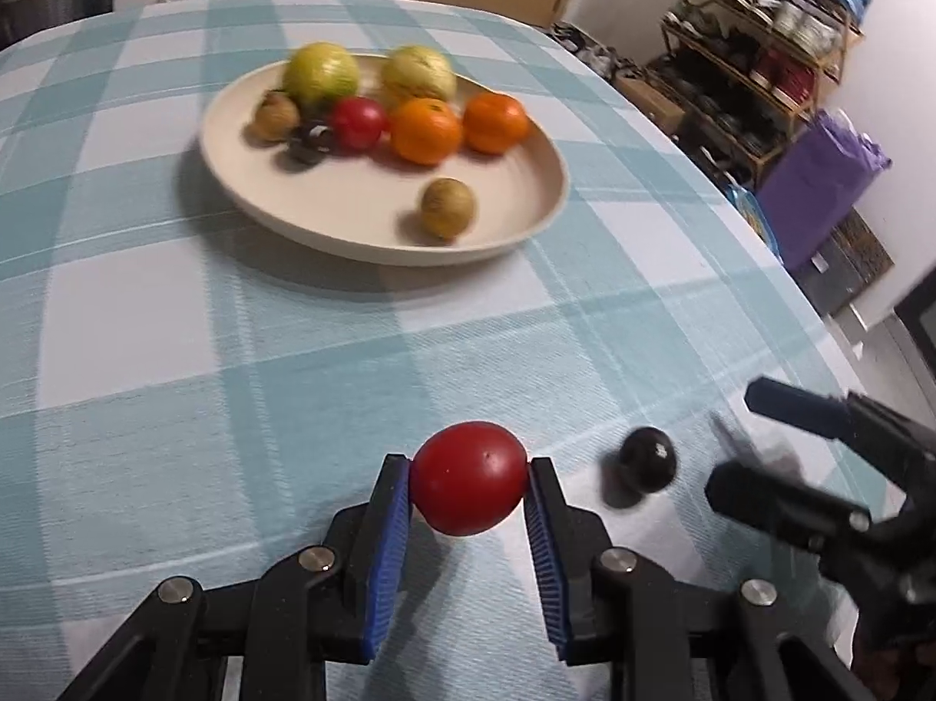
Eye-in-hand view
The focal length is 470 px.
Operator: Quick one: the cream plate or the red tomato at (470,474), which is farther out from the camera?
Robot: Probably the cream plate.
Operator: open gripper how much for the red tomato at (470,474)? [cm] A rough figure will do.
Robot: 3 centimetres wide.
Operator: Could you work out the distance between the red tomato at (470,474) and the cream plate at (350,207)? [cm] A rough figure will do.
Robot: ~15 centimetres
